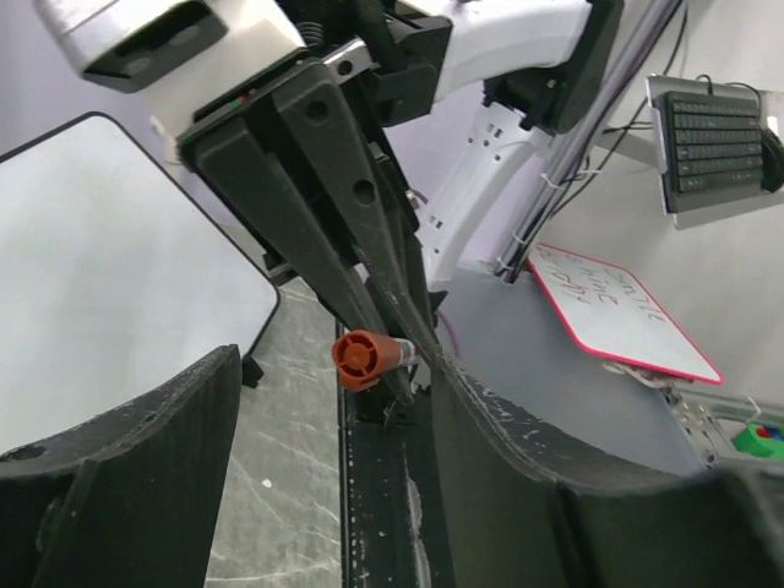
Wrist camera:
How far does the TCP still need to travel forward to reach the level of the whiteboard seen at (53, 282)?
Approximately 0.211 meters.
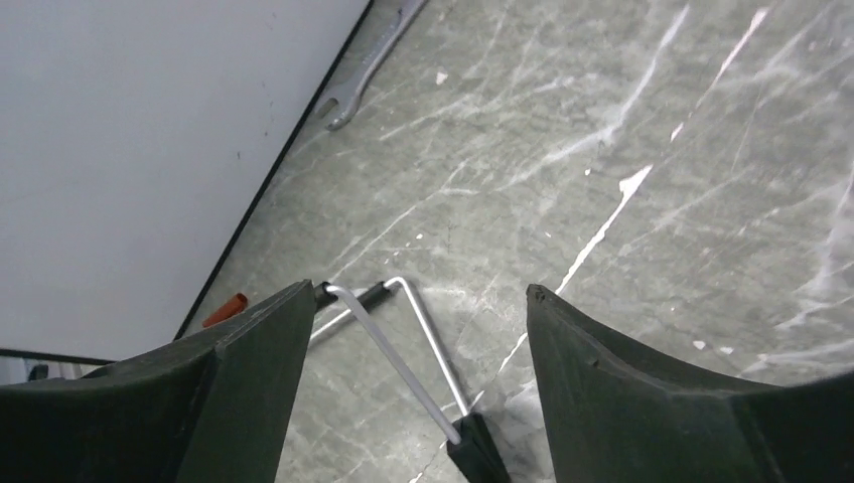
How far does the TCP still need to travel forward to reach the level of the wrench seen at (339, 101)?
Approximately 0.267 meters.
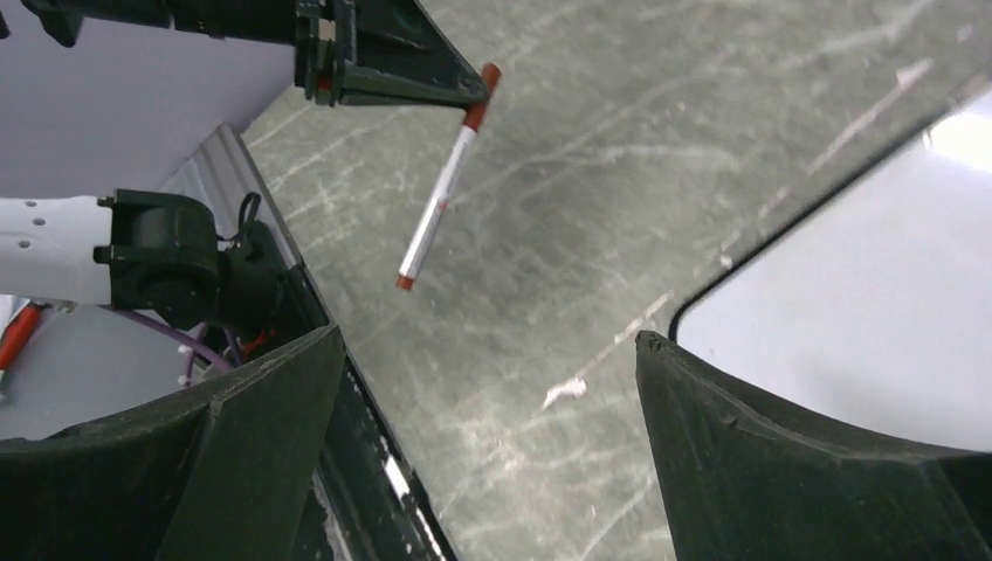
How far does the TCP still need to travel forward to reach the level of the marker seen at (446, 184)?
Approximately 0.145 meters.
